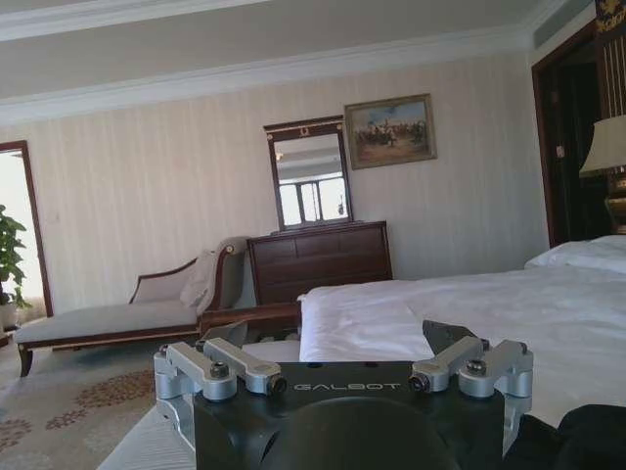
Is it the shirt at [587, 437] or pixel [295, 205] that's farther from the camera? Given the shirt at [587, 437] and pixel [295, 205], the farther one from the lens is pixel [295, 205].
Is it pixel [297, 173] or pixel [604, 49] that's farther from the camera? Given pixel [297, 173] and pixel [604, 49], the farther one from the lens is pixel [297, 173].
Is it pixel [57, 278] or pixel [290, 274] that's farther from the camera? Given pixel [57, 278] and pixel [290, 274], the farther one from the lens is pixel [57, 278].
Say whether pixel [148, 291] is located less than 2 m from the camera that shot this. no
